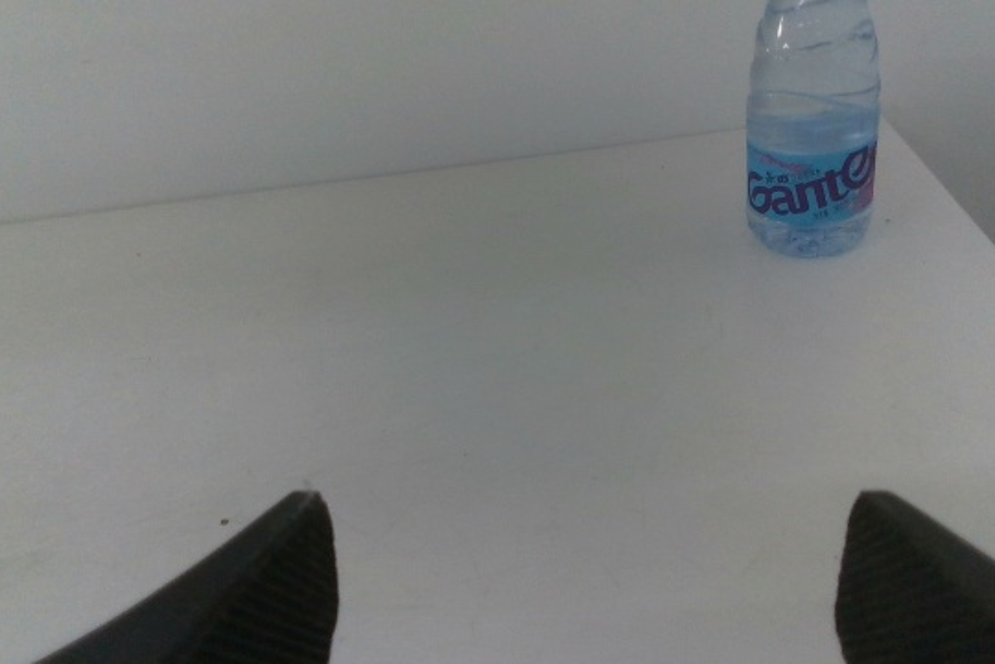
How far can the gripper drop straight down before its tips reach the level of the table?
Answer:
14.4 cm.
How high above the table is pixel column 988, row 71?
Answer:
1.7 cm.
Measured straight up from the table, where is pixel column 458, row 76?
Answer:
6.3 cm.
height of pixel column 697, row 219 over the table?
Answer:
0.0 cm.
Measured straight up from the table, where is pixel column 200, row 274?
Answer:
0.0 cm.
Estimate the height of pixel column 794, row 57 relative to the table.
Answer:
10.5 cm.
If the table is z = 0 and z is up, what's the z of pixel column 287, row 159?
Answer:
1.9 cm.
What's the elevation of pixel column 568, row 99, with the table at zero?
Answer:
3.7 cm.
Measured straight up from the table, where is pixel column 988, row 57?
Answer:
2.7 cm.
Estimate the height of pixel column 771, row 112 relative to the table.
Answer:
7.9 cm.
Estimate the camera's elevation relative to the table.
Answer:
23.8 cm.
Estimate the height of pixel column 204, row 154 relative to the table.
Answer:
3.1 cm.
